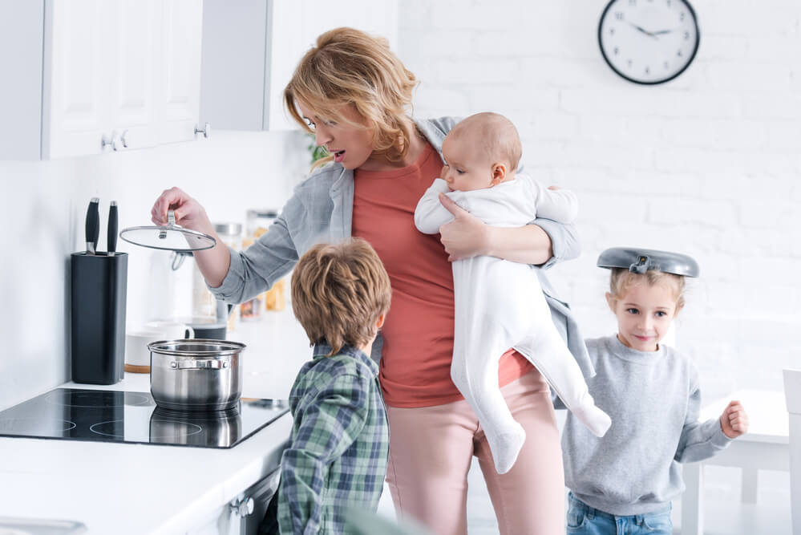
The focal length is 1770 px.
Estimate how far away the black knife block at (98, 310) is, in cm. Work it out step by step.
Opposite edges: (98, 252), (98, 384)
Physical size ≈ 24.7 cm
Size in pixels = 384 - 252 = 132 px
Distance = focal length * physical size / size in pixels = 1770 * 24.7 / 132 = 331.2 cm
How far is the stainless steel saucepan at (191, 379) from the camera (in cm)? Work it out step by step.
Opposite edges: (149, 375), (242, 375)
Physical size ≈ 16.1 cm
Size in pixels = 242 - 149 = 93 px
Distance = focal length * physical size / size in pixels = 1770 * 16.1 / 93 = 306.4 cm
